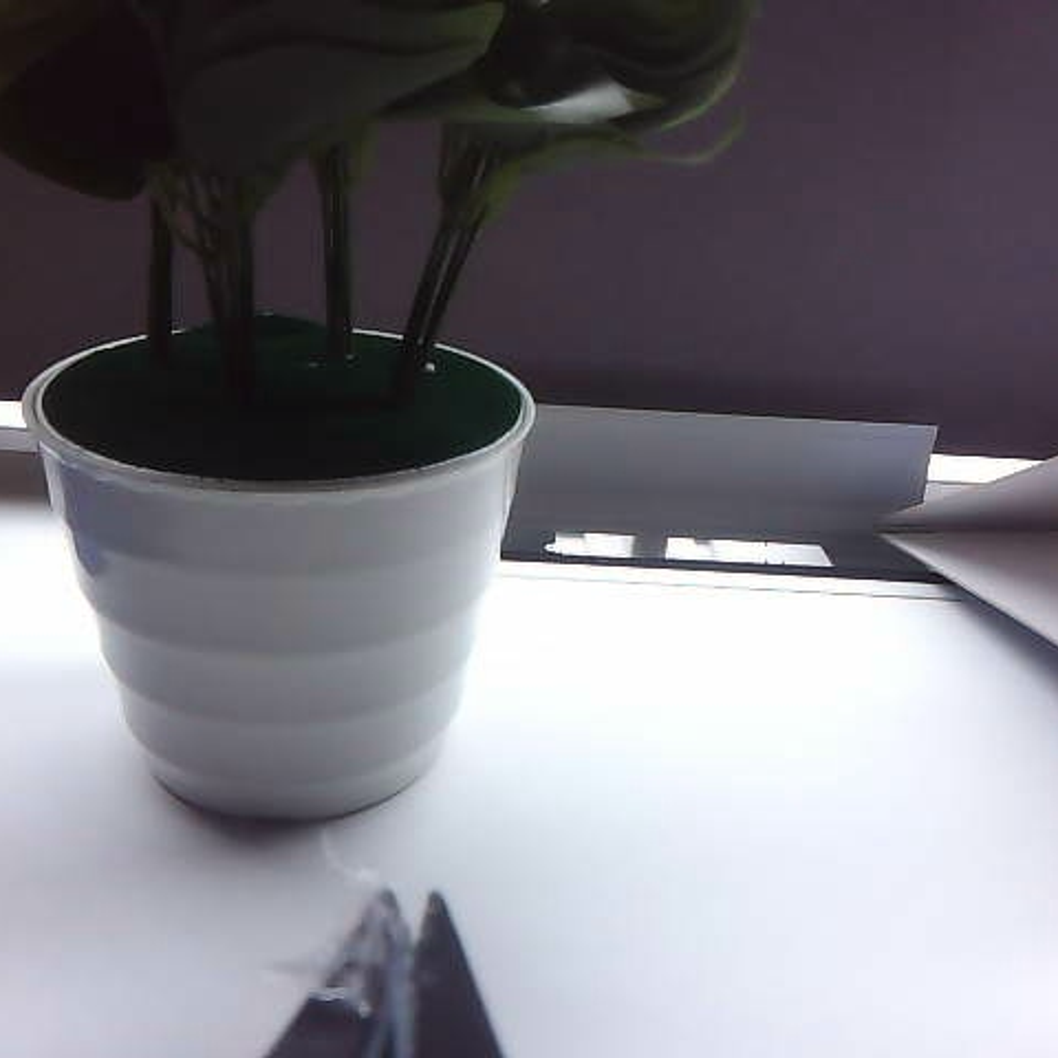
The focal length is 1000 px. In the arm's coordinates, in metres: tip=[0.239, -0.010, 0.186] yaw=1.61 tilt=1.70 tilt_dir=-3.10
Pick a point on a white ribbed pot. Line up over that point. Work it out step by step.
White ribbed pot: at (298, 598)
Spot straight below the gripper: below the image
Offset right in the image ~ -0.049 m
Offset up in the image ~ 0.185 m
Image right, in the arm's axes = (cos(yaw), sin(yaw)) = (cos(1.61), sin(1.61)) = (-0.039, 0.999)
Image up, in the arm's axes = (-sin(yaw), cos(yaw)) = (-0.999, -0.039)
Move = offset right * image right + offset up * image up = -0.049 * (-0.039, 0.999) + 0.185 * (-0.999, -0.039) = (-0.183, -0.056) m
Target = tip + move = (0.239, -0.010) + (-0.183, -0.056) = (0.056, -0.066) m
Distance to move = sqrt((-0.183)**2 + (-0.056)**2) = 0.191 m
Lined up before moving (within 0.02 m)? 0.191 >= 0.02, so no
